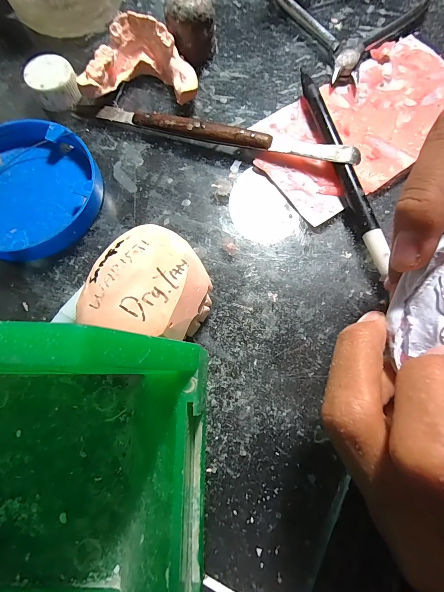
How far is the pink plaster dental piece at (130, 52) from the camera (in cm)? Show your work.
Edge pixels: (76, 77), (197, 77)
Actual size across the line of sight ~ 7.3 cm
Apparent size = 197 - 76 = 121 px
Focal length ~ 300 px
Depth = focal length * actual size / apparent size = 300 * 7.3 / 121 = 18.1 cm
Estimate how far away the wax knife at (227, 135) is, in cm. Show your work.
Edge pixels: (94, 112), (361, 159)
Actual size across the line of sight ~ 15.8 cm
Apparent size = sqrt((361 - 94)**2 + (159 - 112)**2) = 271 px
Depth = focal length * actual size / apparent size = 300 * 15.8 / 271 = 17.5 cm
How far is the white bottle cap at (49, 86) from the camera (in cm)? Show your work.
Edge pixels: (34, 57), (71, 109)
Actual size across the line of sight ~ 3.9 cm
Apparent size = sqrt((71 - 34)**2 + (109 - 57)**2) = 64 px
Depth = focal length * actual size / apparent size = 300 * 3.9 / 64 = 18.3 cm
